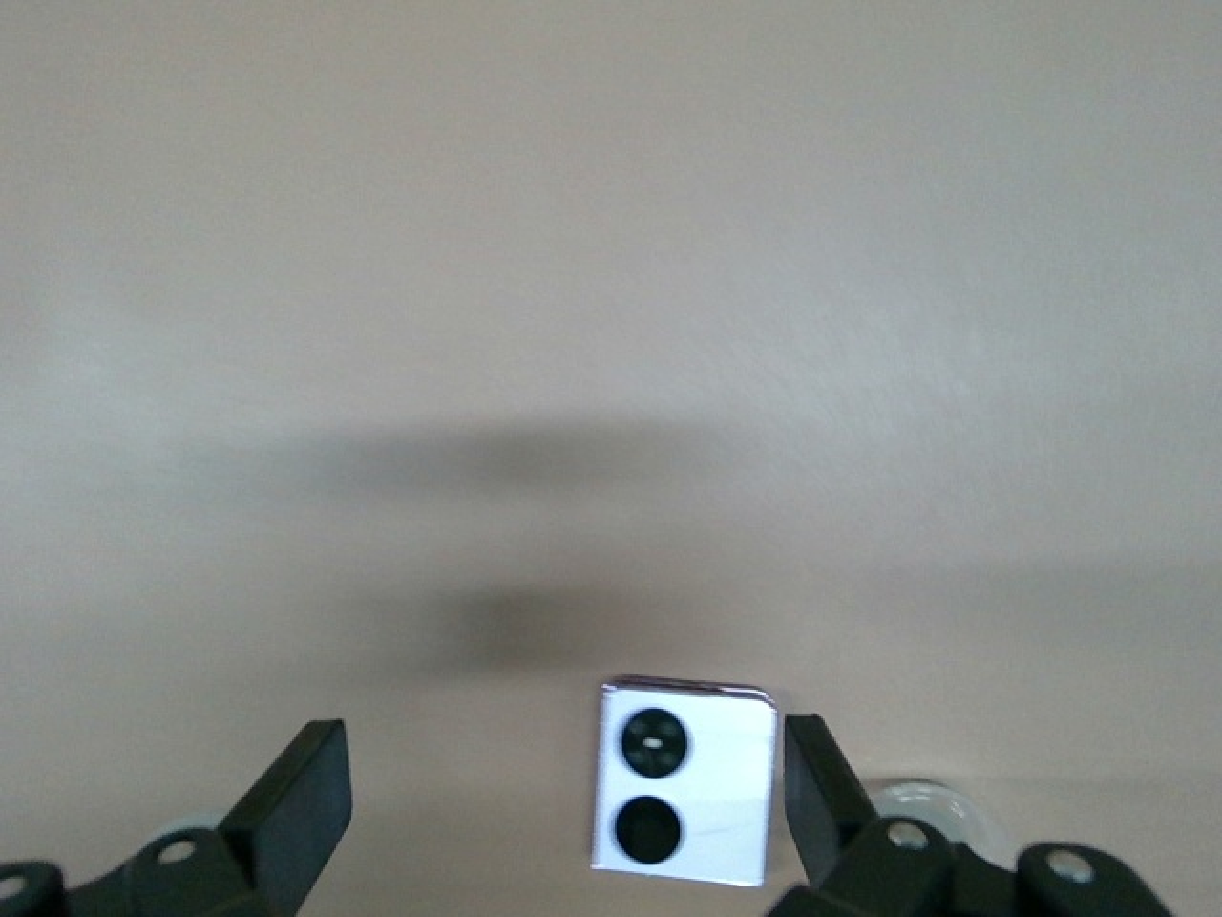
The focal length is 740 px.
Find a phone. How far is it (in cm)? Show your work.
Location: (684, 805)
Edge pixels: (676, 877), (692, 683)
Size in pixels = √((692 − 676)² + (877 − 683)²) = 195 px
Actual size ≈ 8.5 cm
Depth = focal length × actual size / size in pixels = 740 × 8.5 / 195 = 32.3 cm
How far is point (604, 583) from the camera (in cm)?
32.5
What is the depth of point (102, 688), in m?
0.351
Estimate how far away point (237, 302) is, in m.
0.332
